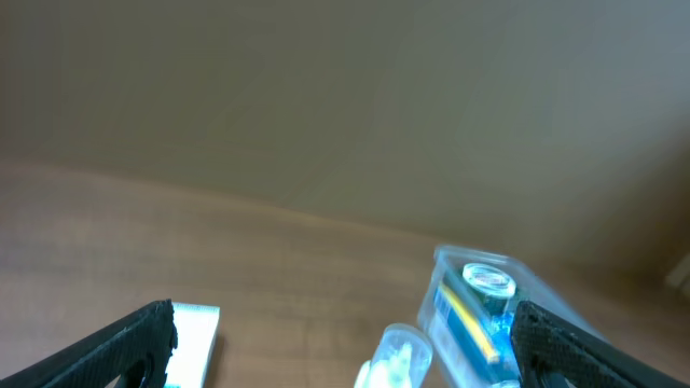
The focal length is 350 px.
(1) Please report the distance between the lens and the point at (85,148).
A: 14 in
B: 21 in
Solution: B
(2) What is the distance between the camera and the point at (548,67)?
A: 122 in
B: 41 in
C: 24 in
D: 71 in
Solution: C
(3) Quick one: depth of the point at (116,79)?
A: 20 in
B: 32 in
Solution: A
(4) From the camera's point of view, how much farther is the point at (475,133) than the point at (492,298)?
A: 5 in
B: 11 in
Solution: B
(5) I'd like to know the distance between the point at (548,67) and the point at (475,133).
A: 13 in
B: 3 in
C: 6 in
Solution: C
